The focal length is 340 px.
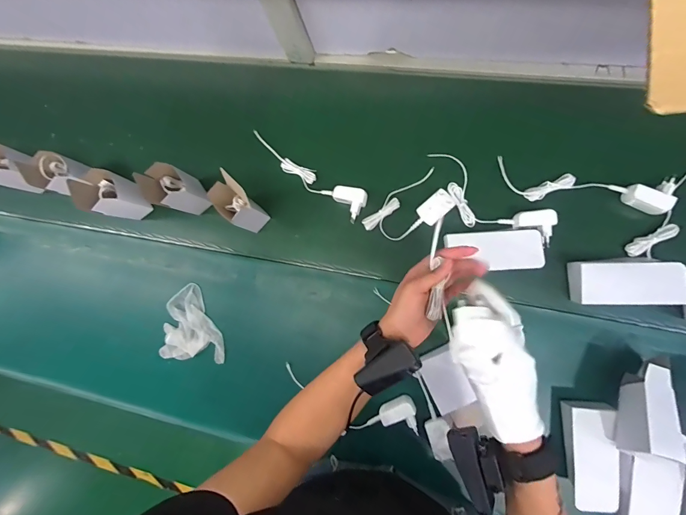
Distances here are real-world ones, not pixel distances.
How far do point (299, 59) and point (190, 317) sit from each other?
55.9cm

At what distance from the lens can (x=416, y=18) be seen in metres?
0.556

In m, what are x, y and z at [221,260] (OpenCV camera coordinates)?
(-0.247, 0.006, 0.687)

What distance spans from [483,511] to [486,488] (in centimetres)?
2.1

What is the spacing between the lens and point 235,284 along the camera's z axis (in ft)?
2.272

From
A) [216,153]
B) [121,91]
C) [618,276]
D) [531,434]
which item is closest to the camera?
[531,434]

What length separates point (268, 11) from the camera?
0.563 metres

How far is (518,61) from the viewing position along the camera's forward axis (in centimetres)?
53.9

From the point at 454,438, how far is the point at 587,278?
0.353m

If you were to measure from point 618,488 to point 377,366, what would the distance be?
1.463 ft

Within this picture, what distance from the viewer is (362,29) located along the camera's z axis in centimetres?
60.0

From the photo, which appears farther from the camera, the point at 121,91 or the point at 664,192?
the point at 121,91

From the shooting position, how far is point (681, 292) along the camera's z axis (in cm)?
49.1

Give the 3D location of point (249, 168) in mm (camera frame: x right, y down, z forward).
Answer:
(-297, -280, 1070)

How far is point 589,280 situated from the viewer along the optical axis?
0.518 metres

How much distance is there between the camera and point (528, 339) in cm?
60.3

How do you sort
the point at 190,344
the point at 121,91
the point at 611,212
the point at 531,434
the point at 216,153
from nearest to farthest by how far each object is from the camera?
1. the point at 531,434
2. the point at 611,212
3. the point at 190,344
4. the point at 121,91
5. the point at 216,153

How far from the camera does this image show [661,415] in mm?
440

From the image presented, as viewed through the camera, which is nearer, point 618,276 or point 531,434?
point 531,434

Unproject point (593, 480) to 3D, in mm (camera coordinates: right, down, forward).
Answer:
(369, 328, 498)

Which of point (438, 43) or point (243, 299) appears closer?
point (438, 43)

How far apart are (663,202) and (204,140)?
1.019 metres

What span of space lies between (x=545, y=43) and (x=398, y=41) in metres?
0.235
